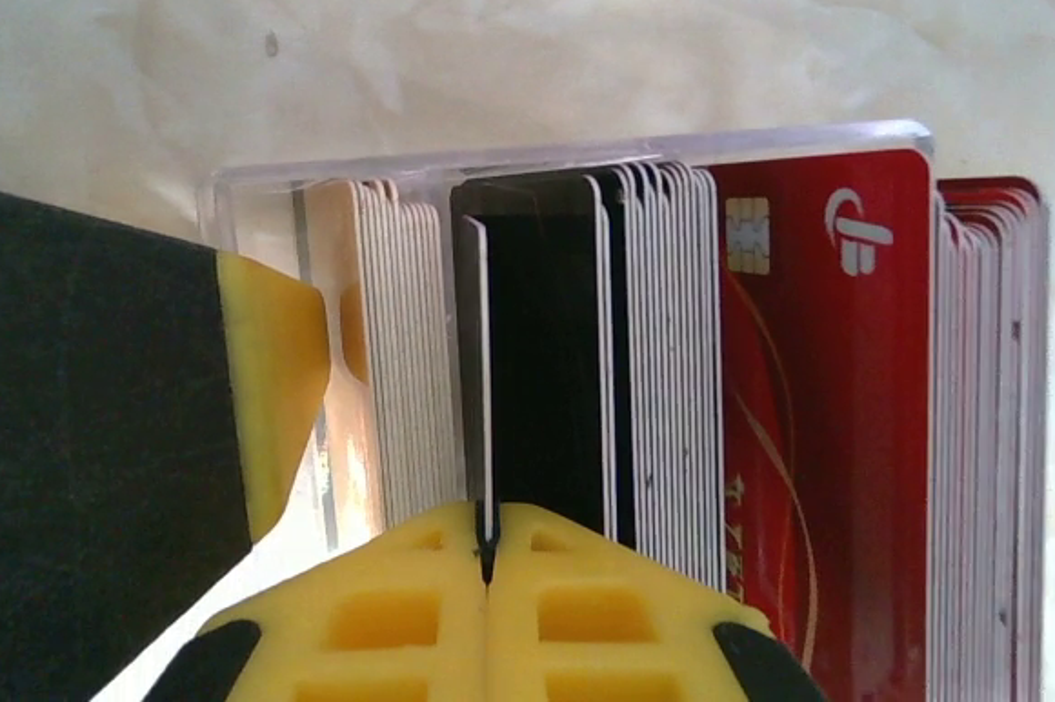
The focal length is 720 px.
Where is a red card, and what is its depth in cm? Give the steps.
Position in the image: (826, 233)
Edges: (727, 432), (926, 423)
Span in pixels = √((926 - 727)² + (432 - 423)²) = 199 px
Actual span ≈ 2.4 cm
Distance from the camera = focal length × actual span / span in pixels = 720 × 2.4 / 199 = 8.7 cm
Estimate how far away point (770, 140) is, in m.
0.158
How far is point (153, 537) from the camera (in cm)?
7.5
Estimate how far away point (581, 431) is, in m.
0.092
